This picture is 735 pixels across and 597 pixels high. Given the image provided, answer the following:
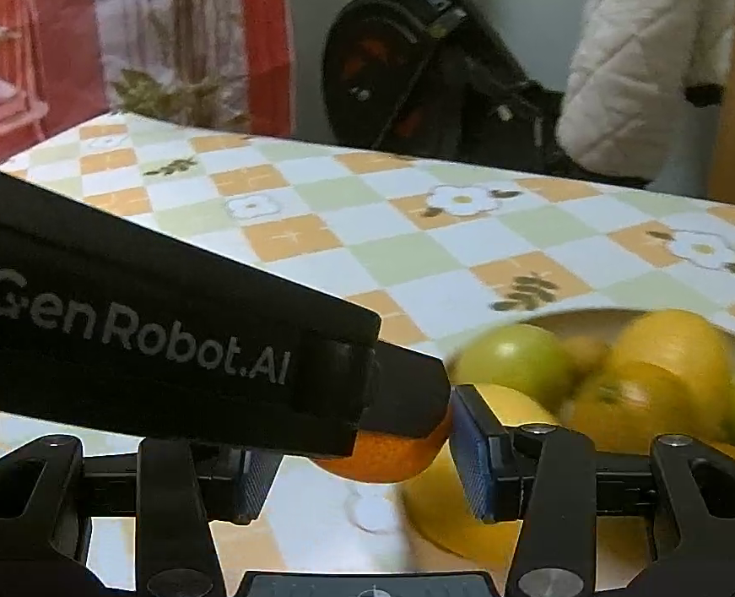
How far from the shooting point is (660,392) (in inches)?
7.07

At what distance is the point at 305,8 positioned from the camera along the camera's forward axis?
1505mm

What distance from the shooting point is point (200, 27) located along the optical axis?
41.07 inches

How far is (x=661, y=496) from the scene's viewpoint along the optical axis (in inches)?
3.18

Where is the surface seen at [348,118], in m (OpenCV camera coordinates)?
(-0.046, -0.435, 1.488)

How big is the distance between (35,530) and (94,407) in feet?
0.08

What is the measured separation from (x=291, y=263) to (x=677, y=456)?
12.59 inches

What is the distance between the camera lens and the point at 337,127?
155.9 cm

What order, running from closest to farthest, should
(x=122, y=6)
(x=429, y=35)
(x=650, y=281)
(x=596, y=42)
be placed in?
(x=650, y=281) → (x=596, y=42) → (x=122, y=6) → (x=429, y=35)

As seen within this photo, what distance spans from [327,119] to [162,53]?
2.022 feet

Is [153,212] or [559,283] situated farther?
[153,212]

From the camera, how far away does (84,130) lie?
632mm

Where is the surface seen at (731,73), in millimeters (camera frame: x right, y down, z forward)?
(373, -223, 536)

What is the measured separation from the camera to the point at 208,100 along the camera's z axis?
3.669ft

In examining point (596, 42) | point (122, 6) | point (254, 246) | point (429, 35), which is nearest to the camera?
point (254, 246)

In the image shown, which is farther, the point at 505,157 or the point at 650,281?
the point at 505,157

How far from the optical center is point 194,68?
1.07m

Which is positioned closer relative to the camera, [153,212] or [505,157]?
[153,212]

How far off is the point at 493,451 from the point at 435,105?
1.26 m

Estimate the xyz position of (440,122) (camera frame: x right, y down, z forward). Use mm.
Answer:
(157, -374, 1307)

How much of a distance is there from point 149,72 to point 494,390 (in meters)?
1.01

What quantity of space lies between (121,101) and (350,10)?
61.7 cm

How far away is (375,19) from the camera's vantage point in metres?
1.28
